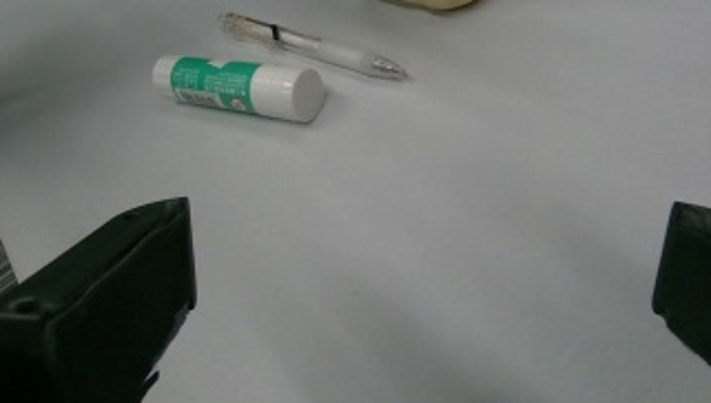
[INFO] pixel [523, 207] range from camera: 18 centimetres
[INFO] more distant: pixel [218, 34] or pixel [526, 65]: pixel [218, 34]
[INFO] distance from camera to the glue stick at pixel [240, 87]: 23 centimetres
